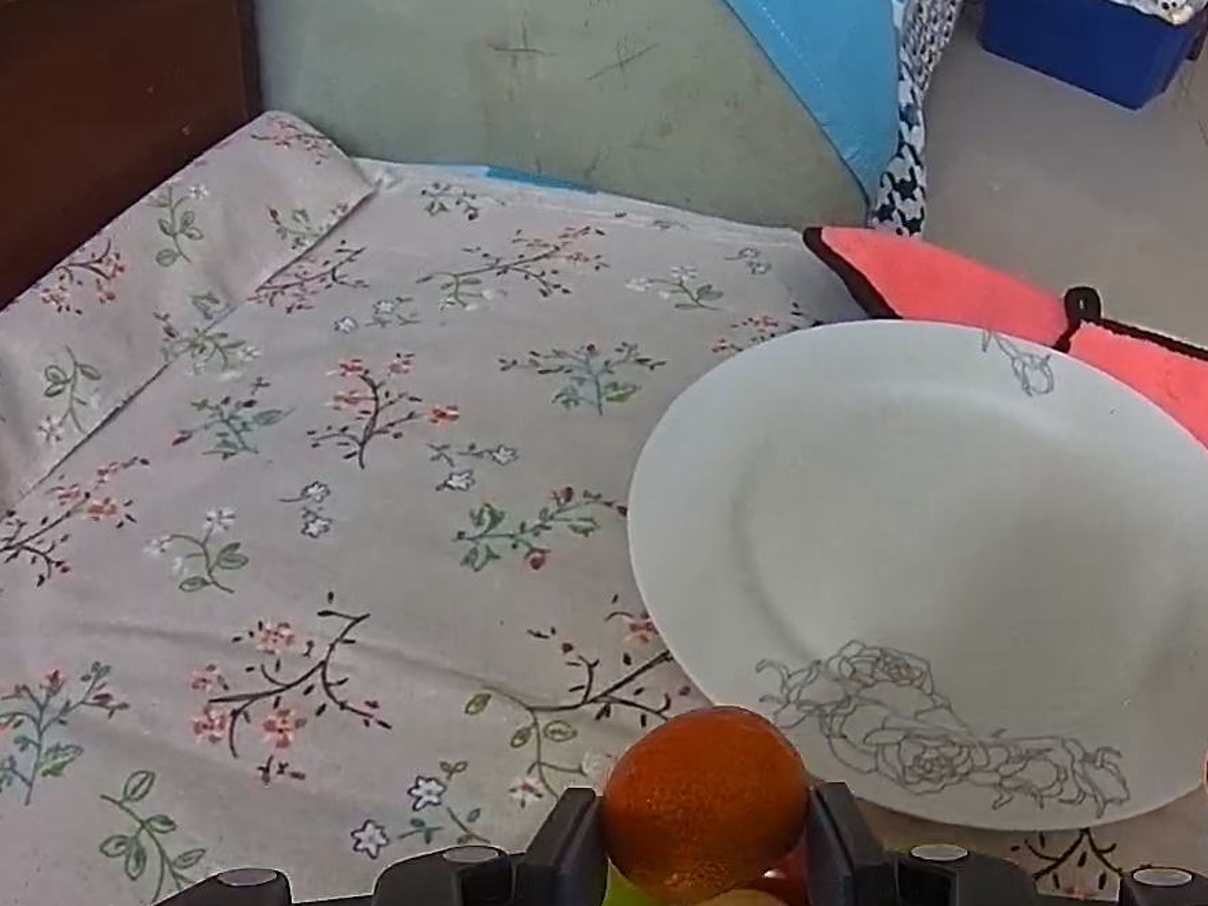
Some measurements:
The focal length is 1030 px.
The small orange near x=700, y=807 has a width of three centimetres.
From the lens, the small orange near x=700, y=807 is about fourteen centimetres away.
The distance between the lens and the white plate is thirty centimetres.
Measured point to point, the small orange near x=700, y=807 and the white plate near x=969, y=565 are eighteen centimetres apart.
